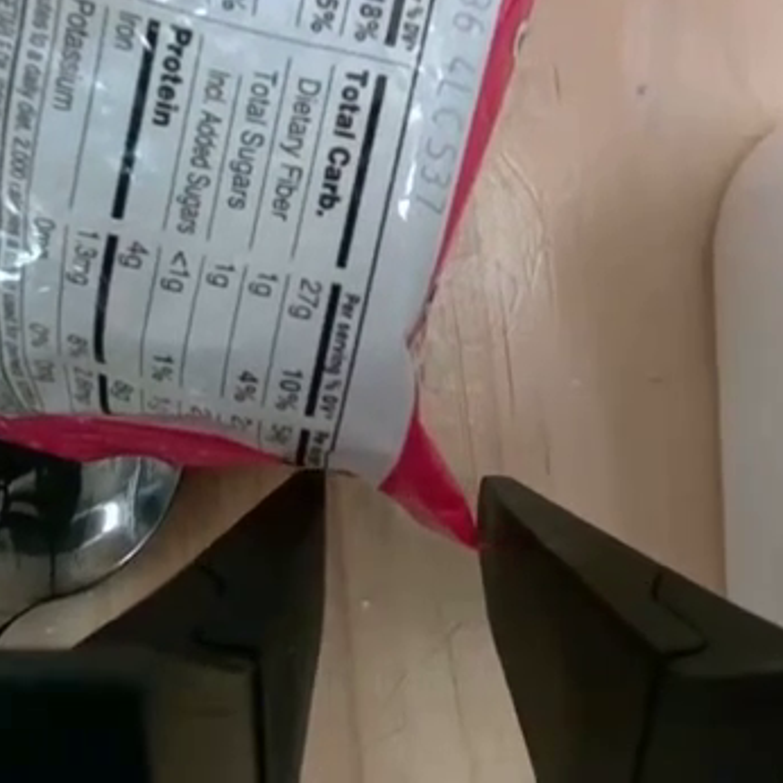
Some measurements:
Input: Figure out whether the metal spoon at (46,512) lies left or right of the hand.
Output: left
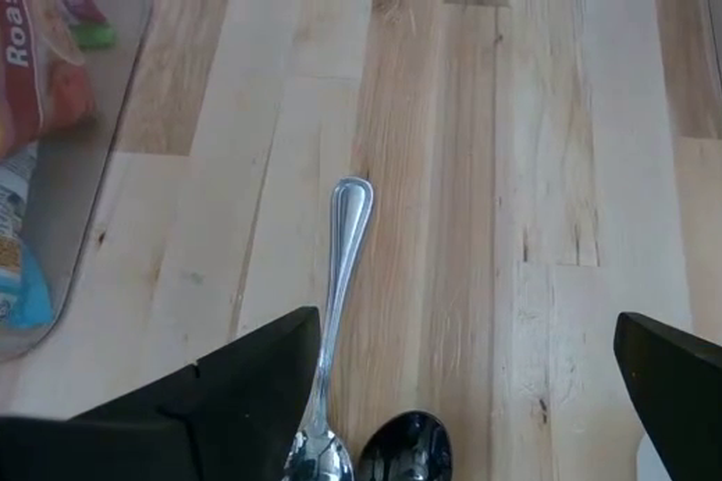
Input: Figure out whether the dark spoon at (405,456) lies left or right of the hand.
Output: left
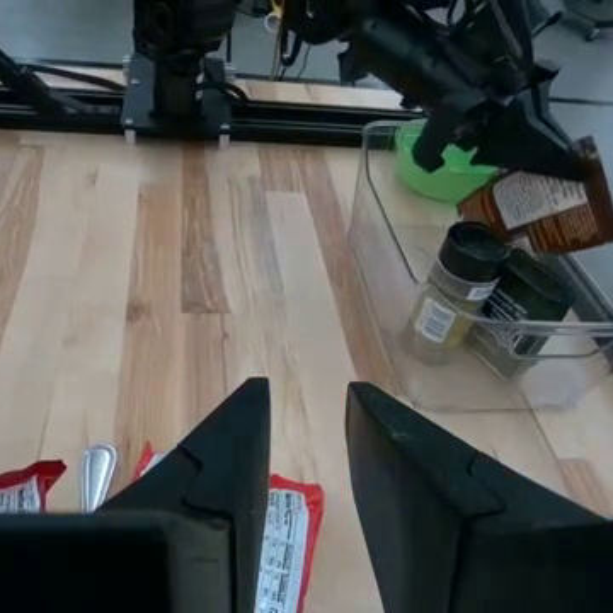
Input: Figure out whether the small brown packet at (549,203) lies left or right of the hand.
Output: right
